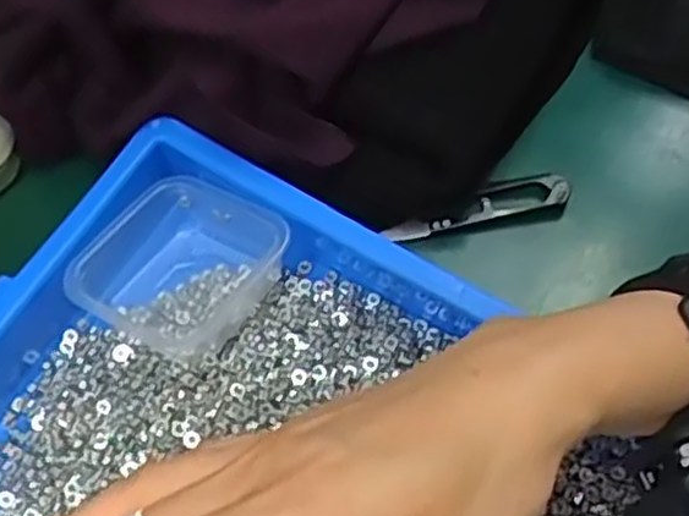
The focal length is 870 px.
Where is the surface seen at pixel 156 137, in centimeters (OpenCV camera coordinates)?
(-8.8, -5.6, 40.8)

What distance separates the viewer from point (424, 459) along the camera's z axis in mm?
215

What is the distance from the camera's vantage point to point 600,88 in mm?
452

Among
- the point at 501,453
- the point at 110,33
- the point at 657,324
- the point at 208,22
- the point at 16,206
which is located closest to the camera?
the point at 501,453

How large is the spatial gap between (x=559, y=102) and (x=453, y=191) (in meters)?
0.09

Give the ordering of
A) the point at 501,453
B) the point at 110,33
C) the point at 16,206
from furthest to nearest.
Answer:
the point at 16,206 → the point at 110,33 → the point at 501,453

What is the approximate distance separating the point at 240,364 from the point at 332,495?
0.589 ft

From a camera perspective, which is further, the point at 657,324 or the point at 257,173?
the point at 257,173

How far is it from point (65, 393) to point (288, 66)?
0.18m

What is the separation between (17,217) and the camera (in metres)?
0.46

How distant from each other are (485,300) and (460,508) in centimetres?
15.4

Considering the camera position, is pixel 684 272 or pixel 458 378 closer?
pixel 458 378

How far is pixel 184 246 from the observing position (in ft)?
1.41

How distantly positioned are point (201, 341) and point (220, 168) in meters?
0.08

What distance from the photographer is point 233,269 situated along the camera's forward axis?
1.377ft

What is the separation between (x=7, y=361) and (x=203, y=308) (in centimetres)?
9.5

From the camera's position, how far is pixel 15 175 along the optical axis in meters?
0.45

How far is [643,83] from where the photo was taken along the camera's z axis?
443 mm

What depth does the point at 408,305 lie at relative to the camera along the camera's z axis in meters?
0.40

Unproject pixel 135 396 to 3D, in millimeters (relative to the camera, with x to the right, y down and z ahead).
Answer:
(-92, 61, 387)

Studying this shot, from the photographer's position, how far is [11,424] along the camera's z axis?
0.40m

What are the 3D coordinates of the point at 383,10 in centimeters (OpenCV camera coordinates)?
(1.8, -11.2, 38.7)

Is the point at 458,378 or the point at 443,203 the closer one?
the point at 458,378
